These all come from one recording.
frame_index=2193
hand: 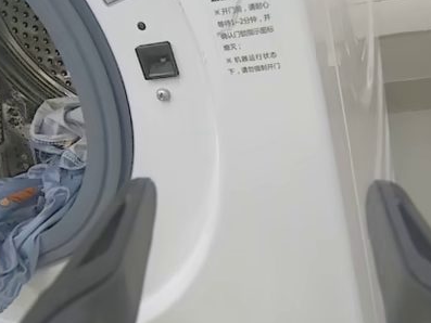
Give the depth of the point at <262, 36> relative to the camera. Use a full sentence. The camera is separated from the point at <262, 36> by 269 mm.
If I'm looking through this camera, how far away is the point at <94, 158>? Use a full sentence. In camera coordinates, the point at <94, 158> has a depth of 368 mm.
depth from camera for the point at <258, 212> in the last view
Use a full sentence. The distance between the lens and the point at <258, 212> in the last view is 332 mm.
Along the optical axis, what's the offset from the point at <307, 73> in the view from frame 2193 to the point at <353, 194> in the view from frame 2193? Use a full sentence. The camera's distance to the point at <353, 194> in the view from frame 2193 is greater than its distance to the point at <307, 73> in the view from frame 2193 by 64 mm.
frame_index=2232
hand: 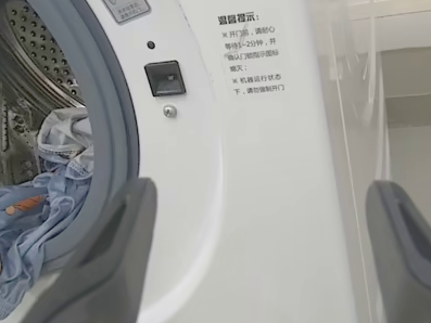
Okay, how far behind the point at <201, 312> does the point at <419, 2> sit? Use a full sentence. Taking the point at <201, 312> as the reference, the point at <419, 2> is farther away by 682 mm.
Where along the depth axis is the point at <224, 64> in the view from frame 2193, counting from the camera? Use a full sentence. From where the picture was taken, the point at <224, 64> in the view from frame 2193 is about 284 mm away.
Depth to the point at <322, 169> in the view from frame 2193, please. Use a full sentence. The point at <322, 169> in the view from frame 2193 lies at roughly 304 mm from the camera.
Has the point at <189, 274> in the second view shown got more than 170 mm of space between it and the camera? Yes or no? yes
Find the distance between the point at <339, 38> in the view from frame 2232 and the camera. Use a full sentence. The depth of the point at <339, 38> in the view from frame 2232 is 323 mm.
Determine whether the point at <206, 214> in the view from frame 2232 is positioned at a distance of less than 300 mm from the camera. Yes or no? no
